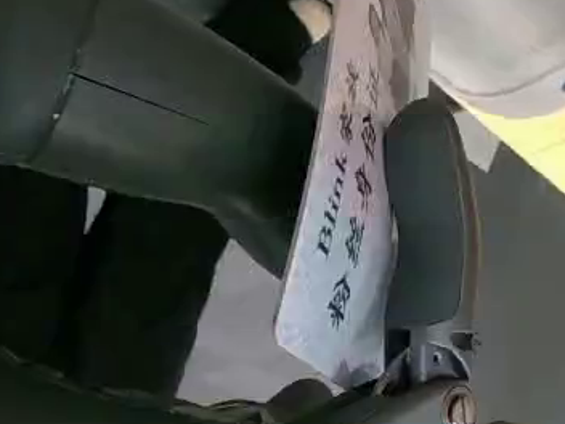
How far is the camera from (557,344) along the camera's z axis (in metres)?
1.149

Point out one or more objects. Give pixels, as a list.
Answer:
- card [360,138]

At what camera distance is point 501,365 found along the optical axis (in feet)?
3.429

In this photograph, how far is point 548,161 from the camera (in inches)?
9.80

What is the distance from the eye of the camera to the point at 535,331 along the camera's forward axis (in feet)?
3.713
